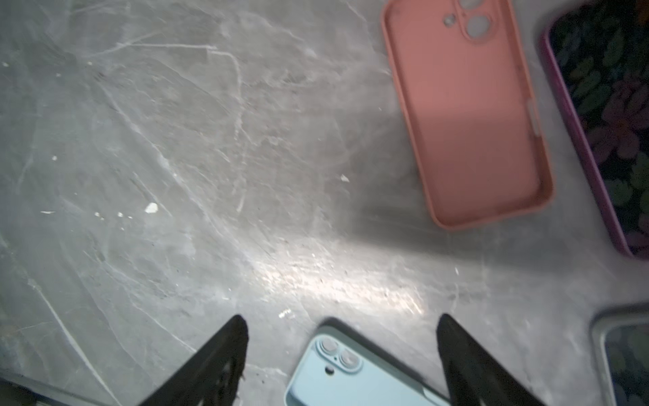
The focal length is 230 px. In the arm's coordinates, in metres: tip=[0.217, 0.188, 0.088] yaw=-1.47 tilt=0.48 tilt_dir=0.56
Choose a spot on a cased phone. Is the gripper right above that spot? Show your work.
Cased phone: pixel (597, 122)
Going straight down, the gripper lands at: (359, 264)
Offset right in the picture ≈ 0.143 m
Offset up in the picture ≈ 0.090 m
Picture right, in the arm's axes = (cos(yaw), sin(yaw)) = (cos(-1.47), sin(-1.47)) = (0.101, -0.995)
Picture up, in the arm's axes = (-sin(yaw), cos(yaw)) = (0.995, 0.101)
Move = offset right × picture right + offset up × picture up = 0.143 × (0.101, -0.995) + 0.090 × (0.995, 0.101) = (0.104, -0.133) m
Goal = tip + move = (0.217, 0.188) + (0.104, -0.133) = (0.321, 0.055) m
Distance to move = √(0.104² + (-0.133)²) = 0.169 m
Lined up (within 0.02 m)? 0.169 ≥ 0.02, so no
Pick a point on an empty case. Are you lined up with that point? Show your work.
Empty case: pixel (467, 115)
Going straight down, the gripper lands at: (359, 264)
Offset right in the picture ≈ 0.073 m
Offset up in the picture ≈ 0.099 m
Picture right, in the arm's axes = (cos(yaw), sin(yaw)) = (cos(-1.47), sin(-1.47)) = (0.101, -0.995)
Picture up, in the arm's axes = (-sin(yaw), cos(yaw)) = (0.995, 0.101)
Move = offset right × picture right + offset up × picture up = 0.073 × (0.101, -0.995) + 0.099 × (0.995, 0.101) = (0.106, -0.063) m
Goal = tip + move = (0.217, 0.188) + (0.106, -0.063) = (0.323, 0.125) m
Distance to move = √(0.106² + (-0.063)²) = 0.123 m
Lined up (within 0.02 m)? 0.123 ≥ 0.02, so no
